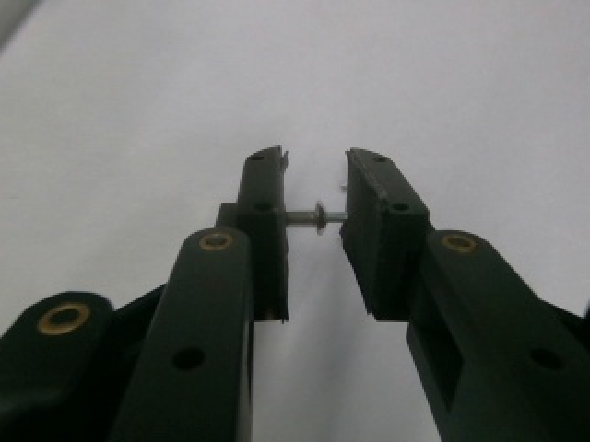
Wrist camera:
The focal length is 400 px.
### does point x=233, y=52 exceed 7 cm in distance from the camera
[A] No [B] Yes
B

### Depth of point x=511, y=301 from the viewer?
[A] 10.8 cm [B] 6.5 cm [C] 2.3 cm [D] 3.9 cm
B

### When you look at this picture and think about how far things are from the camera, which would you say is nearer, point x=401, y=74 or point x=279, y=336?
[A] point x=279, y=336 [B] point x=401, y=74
A

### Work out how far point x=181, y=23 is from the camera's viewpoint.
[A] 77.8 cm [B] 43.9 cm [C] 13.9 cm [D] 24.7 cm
C

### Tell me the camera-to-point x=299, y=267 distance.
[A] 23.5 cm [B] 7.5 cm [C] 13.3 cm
C

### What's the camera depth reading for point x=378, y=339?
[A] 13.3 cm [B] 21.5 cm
A

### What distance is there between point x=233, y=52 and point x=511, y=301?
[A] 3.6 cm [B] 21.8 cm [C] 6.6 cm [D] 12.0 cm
D

